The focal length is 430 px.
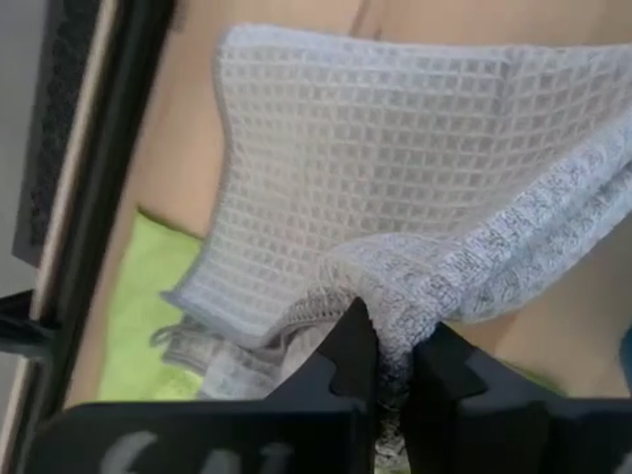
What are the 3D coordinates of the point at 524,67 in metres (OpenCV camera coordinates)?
(0.085, -0.069, 0.169)

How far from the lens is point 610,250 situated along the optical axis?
179mm

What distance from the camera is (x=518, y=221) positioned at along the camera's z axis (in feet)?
0.334

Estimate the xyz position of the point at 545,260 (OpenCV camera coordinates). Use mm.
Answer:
(67, 7, 120)

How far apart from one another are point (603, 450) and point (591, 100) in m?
0.160

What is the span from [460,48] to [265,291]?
14.5cm

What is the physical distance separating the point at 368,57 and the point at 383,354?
15.1 centimetres

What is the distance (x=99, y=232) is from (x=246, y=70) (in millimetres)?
138

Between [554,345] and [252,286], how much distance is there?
0.491 feet

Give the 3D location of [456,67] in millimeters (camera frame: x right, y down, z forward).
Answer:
(60, -73, 180)

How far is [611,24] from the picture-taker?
16.6 cm

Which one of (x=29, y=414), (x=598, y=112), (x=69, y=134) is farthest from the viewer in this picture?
(x=69, y=134)

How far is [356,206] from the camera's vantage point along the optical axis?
20.1 centimetres

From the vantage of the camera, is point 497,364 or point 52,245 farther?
point 52,245

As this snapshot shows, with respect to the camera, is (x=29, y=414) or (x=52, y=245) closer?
(x=52, y=245)

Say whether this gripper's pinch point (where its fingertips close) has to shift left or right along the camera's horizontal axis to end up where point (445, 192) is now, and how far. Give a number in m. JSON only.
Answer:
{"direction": "right", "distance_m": 0.041}

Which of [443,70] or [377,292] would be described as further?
[443,70]

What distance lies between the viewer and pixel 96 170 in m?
0.248

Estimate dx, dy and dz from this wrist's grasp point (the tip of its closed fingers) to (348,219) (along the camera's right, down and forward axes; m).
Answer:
(-0.001, -0.029, 0.095)

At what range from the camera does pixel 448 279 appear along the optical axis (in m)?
0.090

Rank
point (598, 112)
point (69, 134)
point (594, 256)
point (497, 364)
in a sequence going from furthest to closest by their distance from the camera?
point (69, 134) → point (594, 256) → point (598, 112) → point (497, 364)

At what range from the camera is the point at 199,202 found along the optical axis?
245 millimetres

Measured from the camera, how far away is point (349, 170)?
0.656ft

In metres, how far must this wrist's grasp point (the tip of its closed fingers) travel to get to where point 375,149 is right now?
0.105

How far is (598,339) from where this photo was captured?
0.186 m

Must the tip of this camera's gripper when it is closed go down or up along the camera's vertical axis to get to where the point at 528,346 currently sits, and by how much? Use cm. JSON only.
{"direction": "down", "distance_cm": 3.2}

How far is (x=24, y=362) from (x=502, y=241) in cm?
31.2
